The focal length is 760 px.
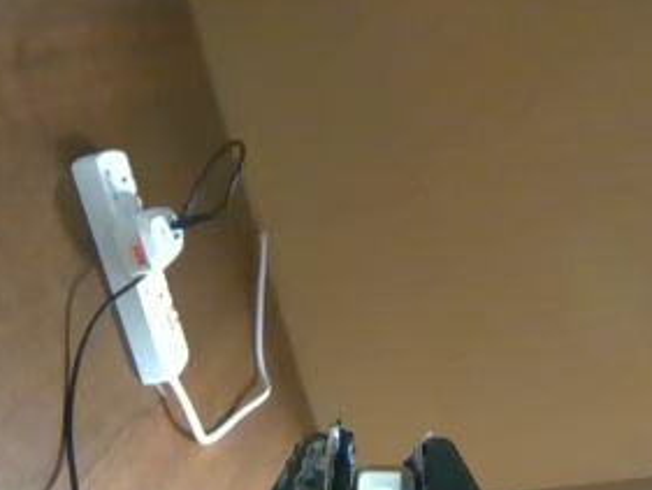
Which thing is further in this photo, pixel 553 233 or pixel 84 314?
pixel 553 233

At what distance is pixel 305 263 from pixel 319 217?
0.232 feet

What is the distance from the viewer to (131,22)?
31.99 inches

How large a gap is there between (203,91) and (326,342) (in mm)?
388

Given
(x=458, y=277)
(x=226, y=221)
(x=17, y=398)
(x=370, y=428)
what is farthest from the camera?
(x=370, y=428)

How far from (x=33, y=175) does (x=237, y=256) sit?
0.406 metres

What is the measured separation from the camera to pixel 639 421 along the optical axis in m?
1.009

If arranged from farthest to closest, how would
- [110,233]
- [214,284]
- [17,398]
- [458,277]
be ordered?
[458,277]
[214,284]
[110,233]
[17,398]

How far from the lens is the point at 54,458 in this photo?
1.799ft

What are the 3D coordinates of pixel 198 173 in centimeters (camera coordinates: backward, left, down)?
(-90.5, 14.8, -8.6)

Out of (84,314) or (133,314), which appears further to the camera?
(133,314)

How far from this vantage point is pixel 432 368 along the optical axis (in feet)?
3.486

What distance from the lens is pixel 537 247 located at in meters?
0.980

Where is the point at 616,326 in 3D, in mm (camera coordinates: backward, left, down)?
(-982, -388, 108)

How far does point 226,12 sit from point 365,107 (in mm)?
223

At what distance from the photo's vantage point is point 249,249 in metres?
1.019

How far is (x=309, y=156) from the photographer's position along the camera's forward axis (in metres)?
1.022

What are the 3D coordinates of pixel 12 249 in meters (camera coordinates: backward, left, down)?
(-0.548, 0.217, 0.002)

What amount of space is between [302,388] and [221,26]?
52.1 cm

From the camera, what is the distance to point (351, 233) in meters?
1.037

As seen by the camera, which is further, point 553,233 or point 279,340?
point 279,340

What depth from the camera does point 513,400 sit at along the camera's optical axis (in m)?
1.046

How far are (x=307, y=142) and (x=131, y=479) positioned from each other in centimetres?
51.9
